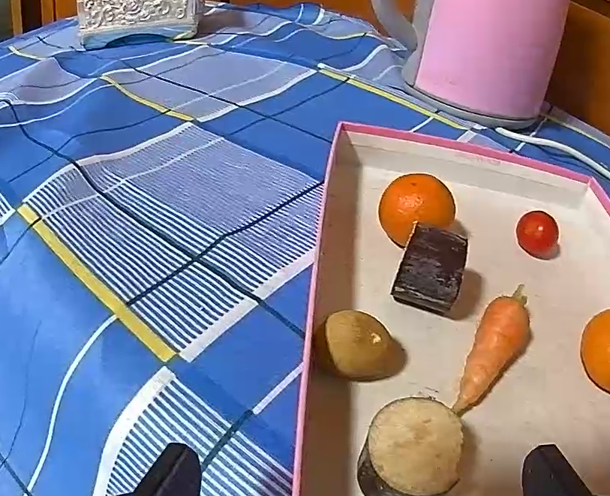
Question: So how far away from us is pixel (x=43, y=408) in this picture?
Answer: 7.1 inches

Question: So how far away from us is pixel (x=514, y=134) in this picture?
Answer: 14.8 inches

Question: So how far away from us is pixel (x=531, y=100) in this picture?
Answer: 15.0 inches

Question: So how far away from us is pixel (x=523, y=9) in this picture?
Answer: 12.7 inches

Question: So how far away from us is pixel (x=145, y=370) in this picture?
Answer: 6.7 inches

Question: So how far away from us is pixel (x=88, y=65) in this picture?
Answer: 18.6 inches

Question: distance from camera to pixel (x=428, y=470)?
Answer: 4.8 inches

